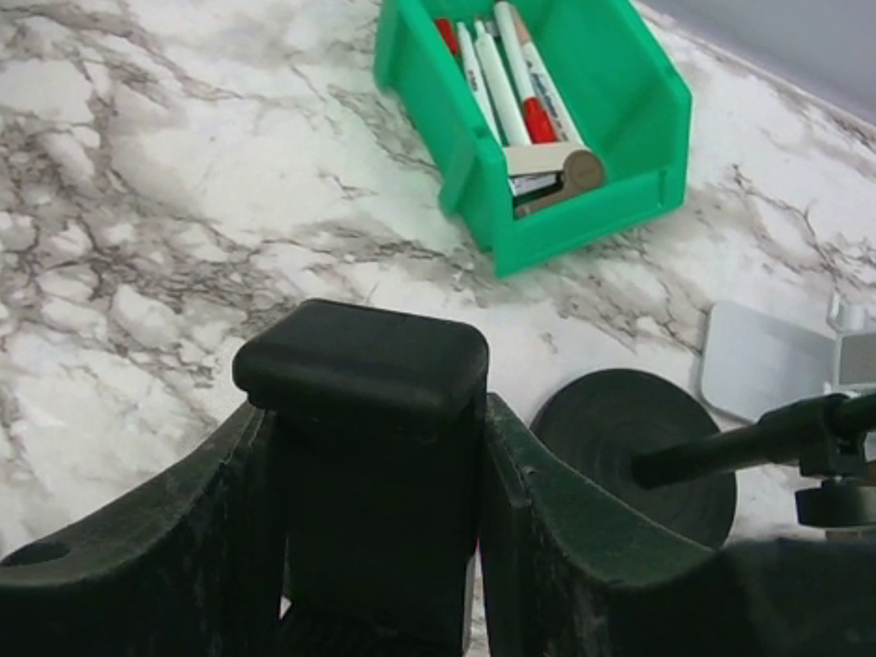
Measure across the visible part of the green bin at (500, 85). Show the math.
Actual span ~ 13.0 cm
Endpoints: (418, 128), (637, 15)
Span in the image = sqrt((637 - 418)**2 + (128 - 15)**2) = 246 px
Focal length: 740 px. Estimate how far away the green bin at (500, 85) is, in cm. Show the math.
Distance from the camera = focal length * actual span / span in the image = 740 * 13.0 / 246 = 39.1 cm
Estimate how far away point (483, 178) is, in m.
0.359
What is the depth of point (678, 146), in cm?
38.4
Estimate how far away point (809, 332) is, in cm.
42.1
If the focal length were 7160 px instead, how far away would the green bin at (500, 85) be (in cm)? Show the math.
Distance from the camera = focal length * actual span / span in the image = 7160 * 13.0 / 246 = 378.4 cm
